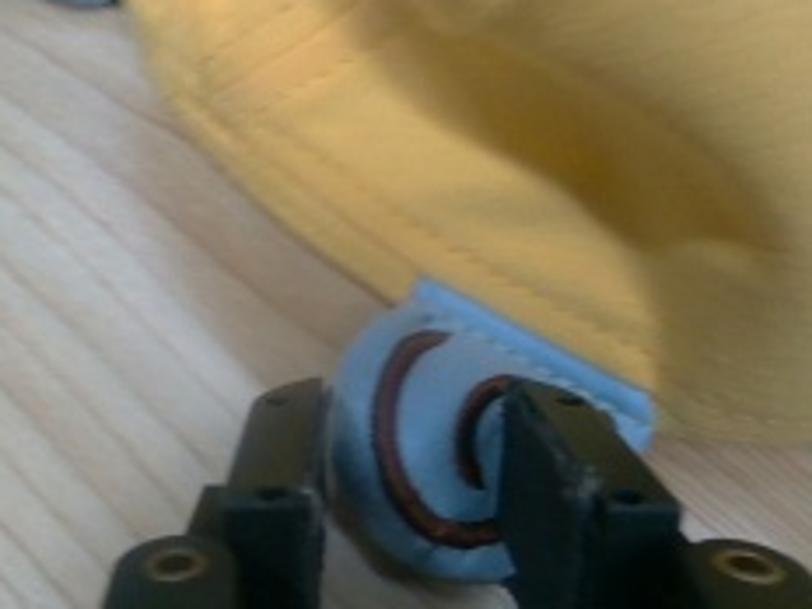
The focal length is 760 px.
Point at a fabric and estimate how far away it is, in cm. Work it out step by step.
Position in the image: (428, 369)
Endpoints: (406, 566), (531, 335)
Span in the image = sqrt((531 - 406)^2 + (566 - 335)^2) = 263 px
Actual span ≈ 3.5 cm
Depth = focal length * actual span / span in the image = 760 * 3.5 / 263 = 10.1 cm
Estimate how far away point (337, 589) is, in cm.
11.3
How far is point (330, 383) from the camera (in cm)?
10.2
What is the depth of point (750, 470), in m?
0.129
